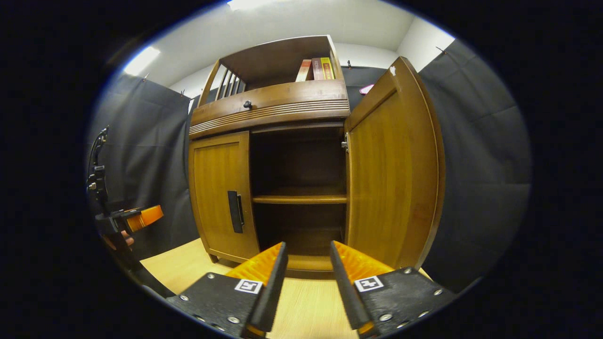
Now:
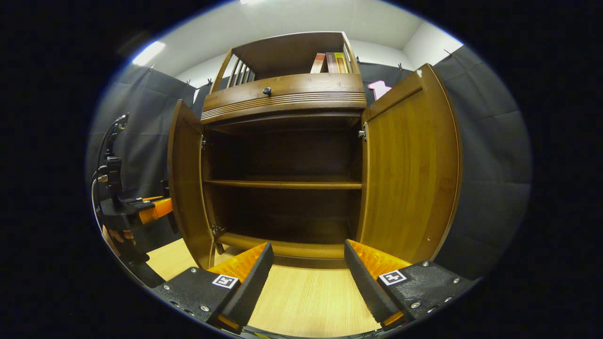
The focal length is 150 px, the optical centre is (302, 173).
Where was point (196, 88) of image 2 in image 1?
[190, 99]
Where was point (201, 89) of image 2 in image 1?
[195, 99]
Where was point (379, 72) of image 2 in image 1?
[371, 75]
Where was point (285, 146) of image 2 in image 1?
[276, 157]
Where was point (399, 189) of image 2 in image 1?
[378, 206]
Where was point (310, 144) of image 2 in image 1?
[300, 154]
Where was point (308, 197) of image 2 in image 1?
[301, 208]
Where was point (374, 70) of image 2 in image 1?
[366, 74]
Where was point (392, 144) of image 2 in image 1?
[371, 156]
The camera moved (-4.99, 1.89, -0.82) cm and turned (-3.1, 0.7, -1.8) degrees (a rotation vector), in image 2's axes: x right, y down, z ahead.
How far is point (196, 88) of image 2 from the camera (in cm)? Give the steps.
Match in image 1: (190, 99)
Lens distortion: too large to triangulate
Depth ≈ 94.8 cm
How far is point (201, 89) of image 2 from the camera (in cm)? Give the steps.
Match in image 1: (195, 99)
Lens distortion: too large to triangulate
Depth ≈ 94.7 cm
